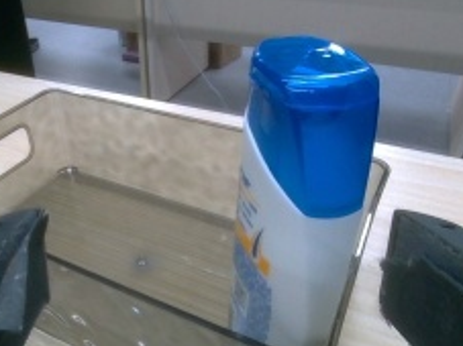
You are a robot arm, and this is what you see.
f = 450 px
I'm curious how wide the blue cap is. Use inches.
1.4 in, roughly.
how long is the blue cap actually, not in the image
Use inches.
Roughly 2.2 in.
